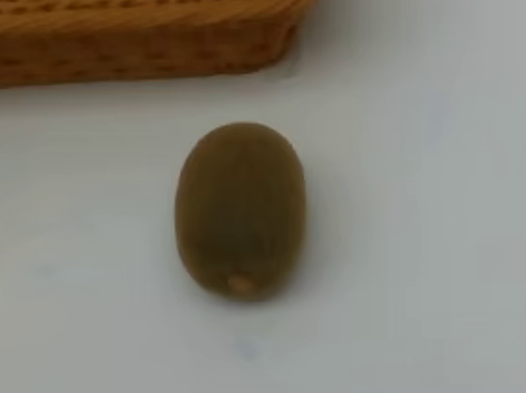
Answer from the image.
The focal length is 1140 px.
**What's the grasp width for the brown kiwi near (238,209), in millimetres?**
52 mm

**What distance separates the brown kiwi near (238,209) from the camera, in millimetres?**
444 mm

